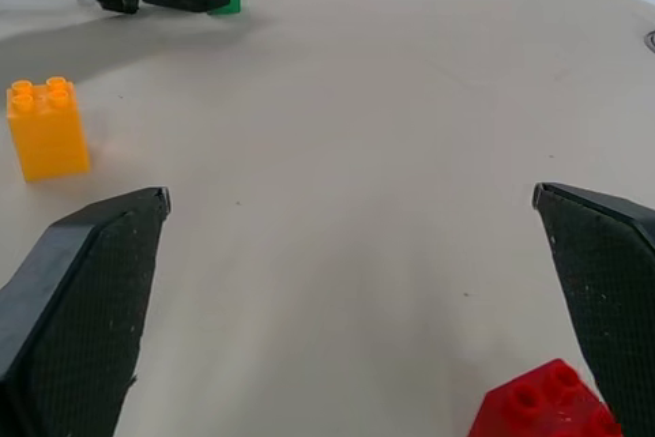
need distance the orange-yellow cube near [45, 124] to the red cube near [542, 433]
I need it in cm. -> approx. 24.6 cm
how long is the thing, the orange-yellow cube near [45, 124]
I need it in cm. -> approx. 4.6 cm
Quick one: depth of the orange-yellow cube near [45, 124]? I need it in cm. -> approx. 26.0 cm
